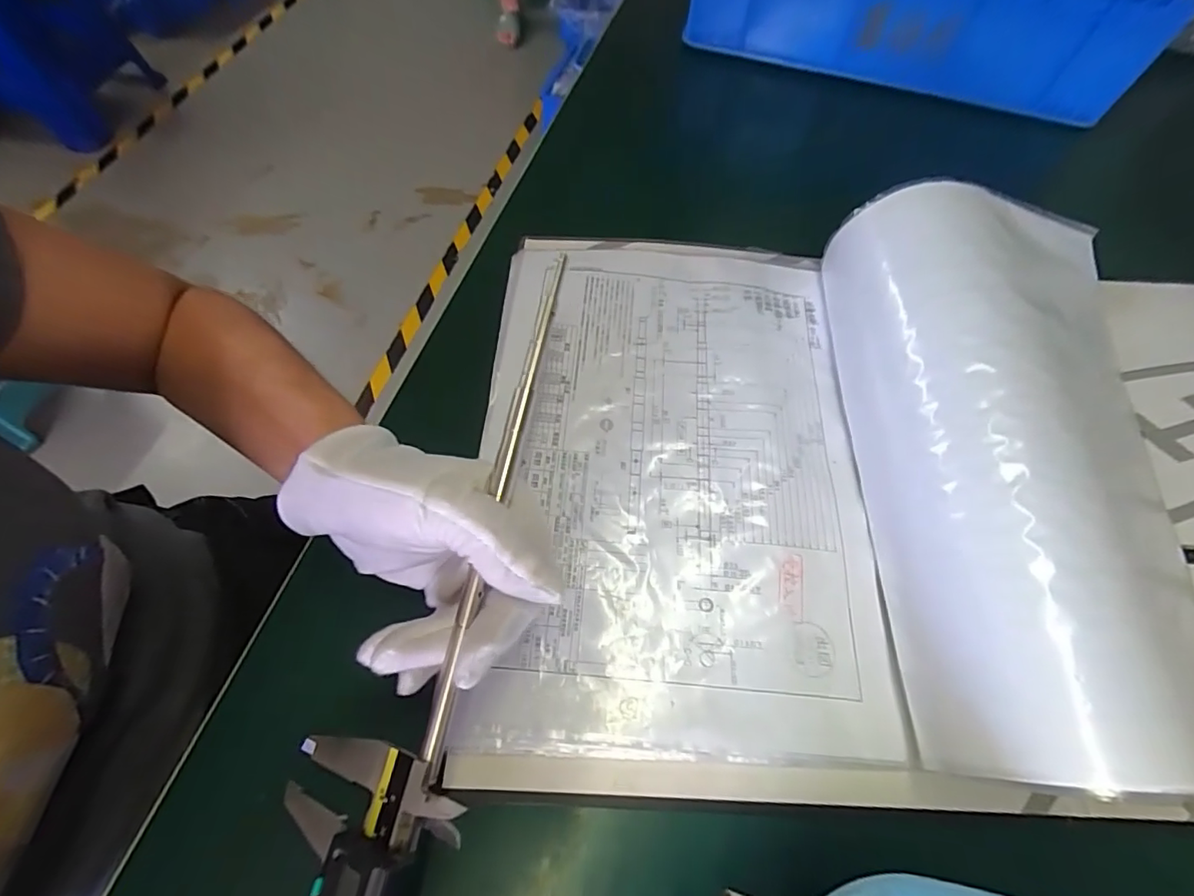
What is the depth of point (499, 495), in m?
0.206
